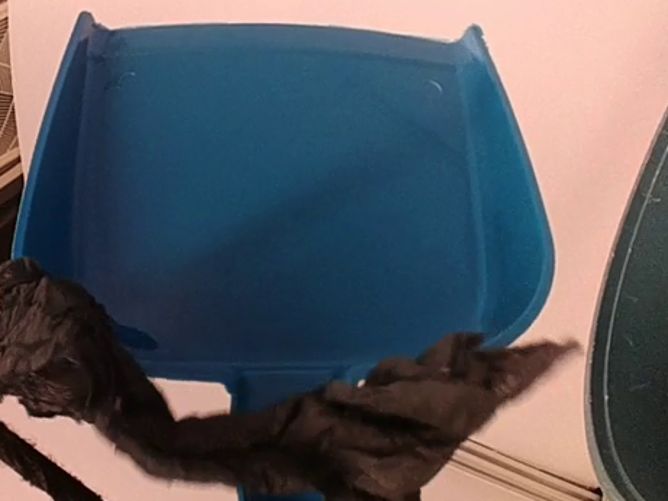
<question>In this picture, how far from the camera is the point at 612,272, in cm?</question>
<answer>The depth is 25.5 centimetres.</answer>
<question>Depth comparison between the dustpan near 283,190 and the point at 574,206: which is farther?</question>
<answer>Looks like the point at 574,206.</answer>
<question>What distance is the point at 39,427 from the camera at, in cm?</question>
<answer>Roughly 52.0 centimetres.</answer>
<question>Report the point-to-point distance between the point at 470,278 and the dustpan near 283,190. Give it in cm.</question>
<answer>It's about 5.0 centimetres.</answer>
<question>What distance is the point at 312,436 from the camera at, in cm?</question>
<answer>That's 7.8 centimetres.</answer>
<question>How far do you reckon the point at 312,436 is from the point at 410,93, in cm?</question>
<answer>9.7 centimetres</answer>
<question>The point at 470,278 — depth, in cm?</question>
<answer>About 12.2 centimetres from the camera.</answer>
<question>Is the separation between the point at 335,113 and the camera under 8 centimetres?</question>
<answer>no</answer>
